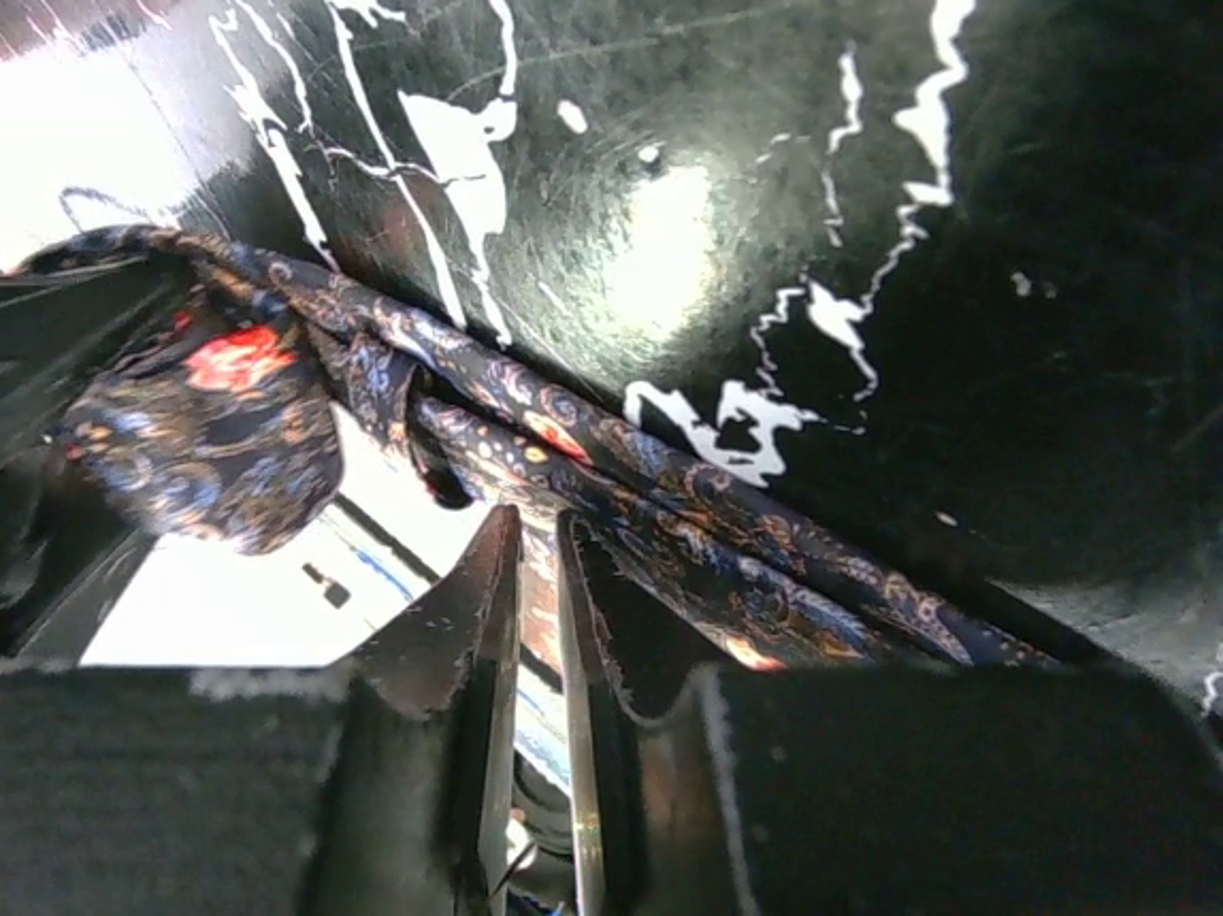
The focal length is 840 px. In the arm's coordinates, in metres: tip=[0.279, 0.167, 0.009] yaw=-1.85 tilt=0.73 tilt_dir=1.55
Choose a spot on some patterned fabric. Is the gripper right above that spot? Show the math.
Patterned fabric: pixel (207, 435)
Spot straight below the gripper: (540, 521)
Gap right in the picture ≈ -0.056 m
Gap up in the picture ≈ 0.004 m
Picture right, in the arm's axes = (cos(yaw), sin(yaw)) = (cos(-1.85), sin(-1.85)) = (-0.276, -0.961)
Picture up, in the arm's axes = (-sin(yaw), cos(yaw)) = (0.961, -0.276)
Move = gap right * picture right + gap up * picture up = -0.056 * (-0.276, -0.961) + 0.004 * (0.961, -0.276) = (0.019, 0.053) m
Target = tip + move = (0.279, 0.167) + (0.019, 0.053) = (0.298, 0.220) m
Length of the move = sqrt(0.019^2 + 0.053^2) = 0.056 m
Lined up (within 0.02 m)? 0.056 >= 0.02, so no
